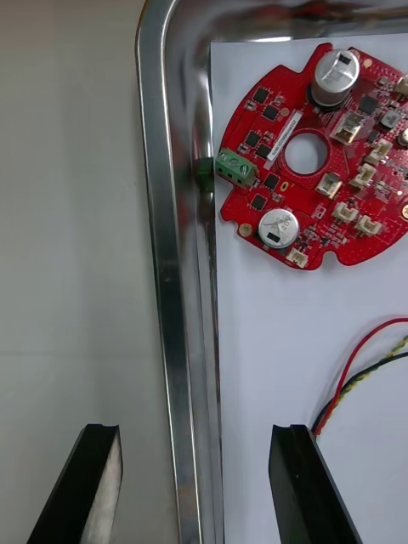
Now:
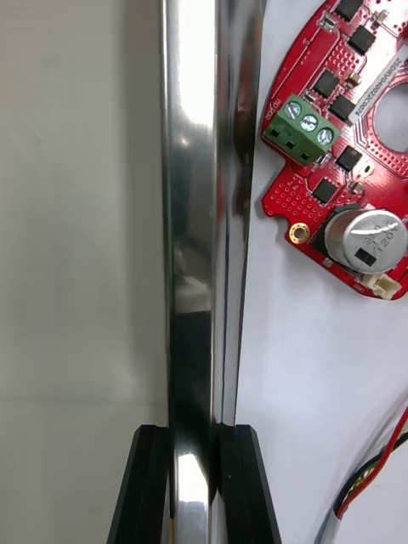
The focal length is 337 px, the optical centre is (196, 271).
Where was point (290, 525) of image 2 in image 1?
[336, 463]
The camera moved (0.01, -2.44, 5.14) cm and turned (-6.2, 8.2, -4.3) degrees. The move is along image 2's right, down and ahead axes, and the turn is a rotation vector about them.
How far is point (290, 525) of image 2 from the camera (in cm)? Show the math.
In image 1: (336, 463)
Lens distortion: too large to triangulate
Depth by eye ≈ 14.6 cm
